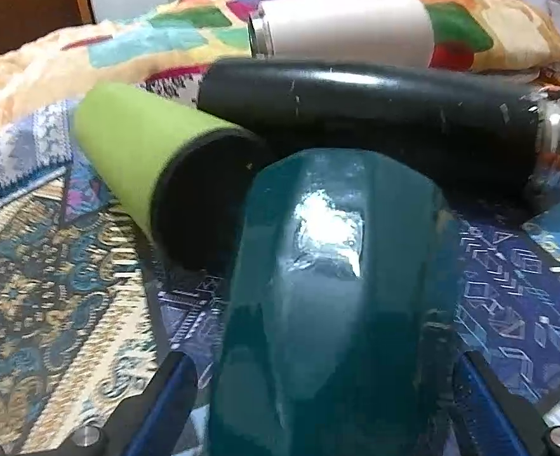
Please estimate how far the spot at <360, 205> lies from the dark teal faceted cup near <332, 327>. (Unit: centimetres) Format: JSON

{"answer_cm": 3}

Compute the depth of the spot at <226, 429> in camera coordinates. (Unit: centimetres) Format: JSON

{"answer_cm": 8}

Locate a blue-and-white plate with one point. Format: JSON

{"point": null}

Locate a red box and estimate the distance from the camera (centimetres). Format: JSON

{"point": null, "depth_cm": null}

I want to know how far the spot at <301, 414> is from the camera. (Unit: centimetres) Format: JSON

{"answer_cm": 7}

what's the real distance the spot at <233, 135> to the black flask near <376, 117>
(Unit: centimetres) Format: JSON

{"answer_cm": 7}

